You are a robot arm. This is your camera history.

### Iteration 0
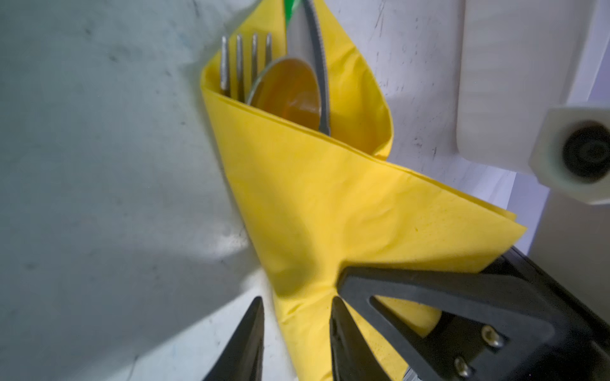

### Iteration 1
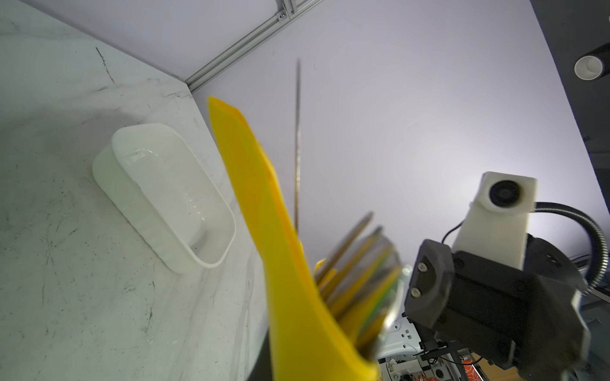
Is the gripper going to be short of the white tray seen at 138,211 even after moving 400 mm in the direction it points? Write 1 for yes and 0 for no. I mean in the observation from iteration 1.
0
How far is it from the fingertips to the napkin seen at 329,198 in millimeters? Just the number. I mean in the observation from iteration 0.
49
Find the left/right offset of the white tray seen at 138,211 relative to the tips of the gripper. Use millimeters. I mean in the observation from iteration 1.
228 left
